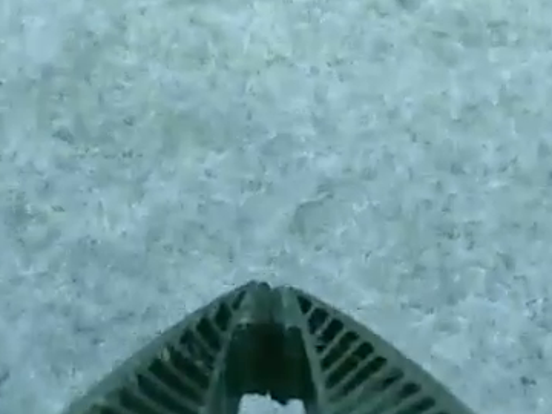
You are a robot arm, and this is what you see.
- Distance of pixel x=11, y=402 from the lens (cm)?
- Estimated at 15 centimeters.
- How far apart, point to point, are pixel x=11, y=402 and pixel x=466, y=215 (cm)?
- It comes to 11 centimeters.
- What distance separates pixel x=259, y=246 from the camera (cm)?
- Maybe 16 centimeters.
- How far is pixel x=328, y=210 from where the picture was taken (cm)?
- 17 centimeters, roughly.
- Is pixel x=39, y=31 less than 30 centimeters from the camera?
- Yes
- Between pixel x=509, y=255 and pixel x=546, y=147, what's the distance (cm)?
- About 3 centimeters, straight-line.
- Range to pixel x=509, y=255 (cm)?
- Estimated at 17 centimeters.
